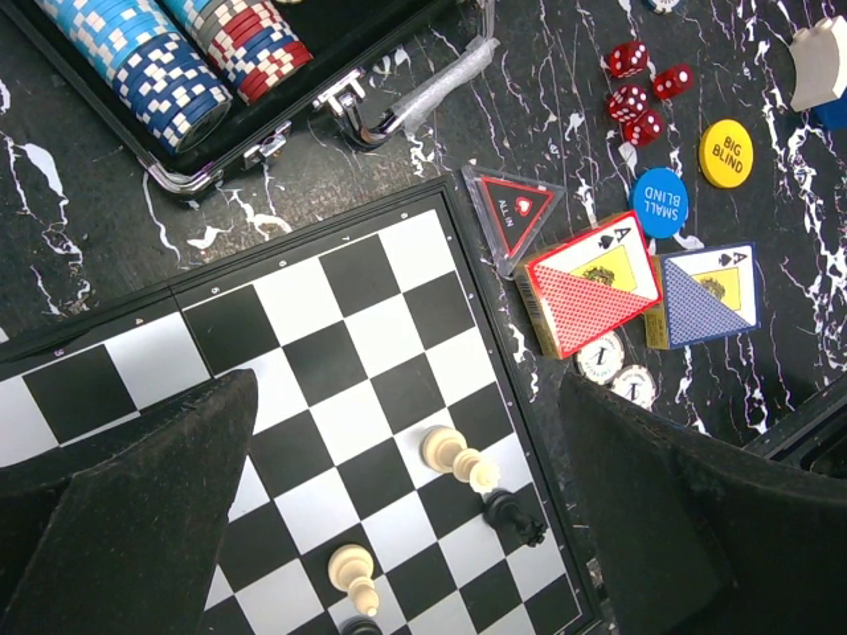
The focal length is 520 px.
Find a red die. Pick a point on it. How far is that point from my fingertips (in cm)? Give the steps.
Where the fingertips would meet: at (407, 385), depth ~ 14.9 cm
Red die: at (627, 60), depth ~ 33.7 cm
Forward = object depth - fingertip depth = 33.7 - 14.9 = 18.8 cm
Right of the fingertips ~ 14.2 cm
Down from the fingertips ~ -19.0 cm
Distance = sqrt(forward**2 + right**2 + down**2) = sqrt(18.8**2 + 14.2**2 + (-19.0)**2) = 30.3 cm
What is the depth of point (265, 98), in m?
0.237
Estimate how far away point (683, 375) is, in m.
0.389
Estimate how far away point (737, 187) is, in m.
0.398
